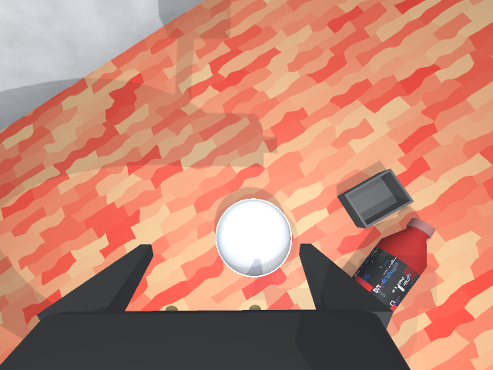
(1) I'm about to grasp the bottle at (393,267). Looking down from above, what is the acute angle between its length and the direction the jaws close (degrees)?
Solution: around 51 degrees
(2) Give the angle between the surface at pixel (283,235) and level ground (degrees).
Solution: around 50 degrees
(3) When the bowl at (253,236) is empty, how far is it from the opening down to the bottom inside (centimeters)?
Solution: around 3.7 centimetres
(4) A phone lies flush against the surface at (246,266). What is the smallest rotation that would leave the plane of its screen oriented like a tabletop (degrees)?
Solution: around 53 degrees
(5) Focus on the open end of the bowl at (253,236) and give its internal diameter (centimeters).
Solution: around 11.1 centimetres
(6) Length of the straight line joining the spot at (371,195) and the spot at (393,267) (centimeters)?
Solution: around 11.2 centimetres
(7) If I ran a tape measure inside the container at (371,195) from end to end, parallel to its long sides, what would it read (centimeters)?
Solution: around 7.2 centimetres
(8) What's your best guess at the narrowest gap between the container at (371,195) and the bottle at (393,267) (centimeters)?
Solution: around 2.0 centimetres
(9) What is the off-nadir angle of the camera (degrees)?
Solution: around 9 degrees
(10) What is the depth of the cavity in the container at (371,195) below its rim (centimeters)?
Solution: around 2.9 centimetres
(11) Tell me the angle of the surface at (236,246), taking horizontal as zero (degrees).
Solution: around 37 degrees
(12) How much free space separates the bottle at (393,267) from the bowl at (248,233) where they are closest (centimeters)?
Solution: around 9.2 centimetres
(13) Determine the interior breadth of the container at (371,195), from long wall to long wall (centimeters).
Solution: around 5.0 centimetres
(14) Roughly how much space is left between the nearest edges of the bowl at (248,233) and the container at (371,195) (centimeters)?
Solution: around 9.4 centimetres
